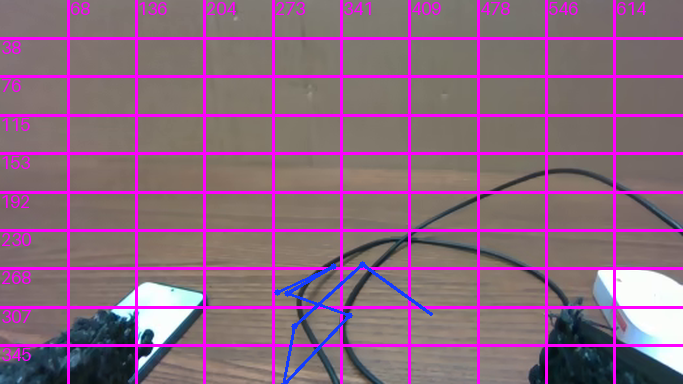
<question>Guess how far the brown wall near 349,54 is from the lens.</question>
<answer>About 58 cm from the camera.</answer>
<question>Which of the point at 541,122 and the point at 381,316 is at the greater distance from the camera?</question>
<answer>I'd go with the point at 541,122.</answer>
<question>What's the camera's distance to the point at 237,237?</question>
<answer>I'd estimate 49 cm.</answer>
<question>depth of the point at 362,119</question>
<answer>62 cm from the camera.</answer>
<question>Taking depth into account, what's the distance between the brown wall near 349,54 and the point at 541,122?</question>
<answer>They're about 28 cm apart.</answer>
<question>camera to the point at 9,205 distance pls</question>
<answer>Around 60 cm.</answer>
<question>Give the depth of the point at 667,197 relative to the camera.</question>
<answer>It's about 51 cm away.</answer>
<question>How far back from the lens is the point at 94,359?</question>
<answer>The camera is 8 cm from the point at 94,359.</answer>
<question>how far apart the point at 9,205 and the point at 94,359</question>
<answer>My estimate is 67 cm.</answer>
